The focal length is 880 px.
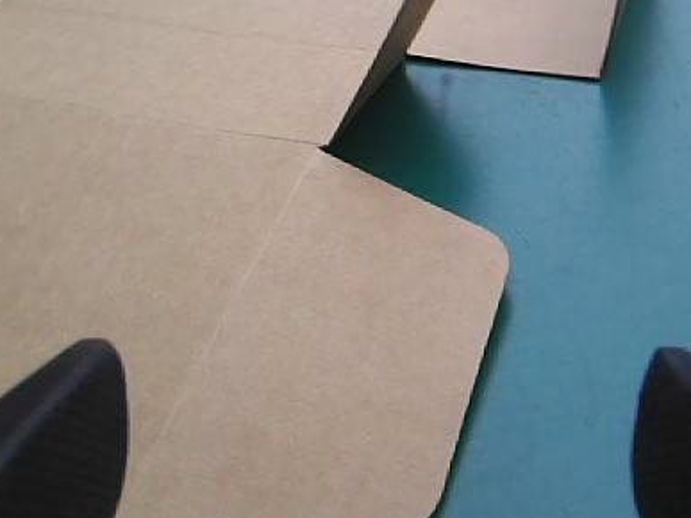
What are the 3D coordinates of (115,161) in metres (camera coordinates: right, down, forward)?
(-0.110, -0.047, 0.423)

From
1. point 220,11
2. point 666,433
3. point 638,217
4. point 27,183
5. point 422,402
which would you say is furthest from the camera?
point 220,11

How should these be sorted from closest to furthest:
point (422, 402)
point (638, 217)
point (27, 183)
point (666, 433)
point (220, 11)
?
point (666, 433), point (422, 402), point (638, 217), point (27, 183), point (220, 11)

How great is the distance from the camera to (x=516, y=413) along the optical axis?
305mm

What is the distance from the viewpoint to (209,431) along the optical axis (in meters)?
0.315

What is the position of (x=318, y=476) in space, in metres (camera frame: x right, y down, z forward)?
(-0.009, 0.070, 0.298)

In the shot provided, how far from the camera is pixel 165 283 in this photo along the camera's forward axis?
0.365 m

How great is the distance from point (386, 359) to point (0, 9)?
1.190 ft

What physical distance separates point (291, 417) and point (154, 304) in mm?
81

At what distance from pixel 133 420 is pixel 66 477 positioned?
0.223 metres

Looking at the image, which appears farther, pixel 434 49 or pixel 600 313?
pixel 434 49

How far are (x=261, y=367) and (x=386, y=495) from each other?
0.069 meters

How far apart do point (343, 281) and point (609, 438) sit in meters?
0.117

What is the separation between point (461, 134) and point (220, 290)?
0.444ft

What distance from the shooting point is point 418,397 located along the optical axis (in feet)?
1.030

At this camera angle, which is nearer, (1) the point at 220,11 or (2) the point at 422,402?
(2) the point at 422,402

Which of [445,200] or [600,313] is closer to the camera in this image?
[600,313]

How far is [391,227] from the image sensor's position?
371 mm

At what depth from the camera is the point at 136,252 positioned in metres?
0.379

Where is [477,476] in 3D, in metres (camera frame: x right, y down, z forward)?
(0.043, 0.069, 0.292)

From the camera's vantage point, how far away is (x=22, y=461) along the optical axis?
0.094m

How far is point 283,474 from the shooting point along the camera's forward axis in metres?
0.301

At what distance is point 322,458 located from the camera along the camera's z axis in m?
0.303
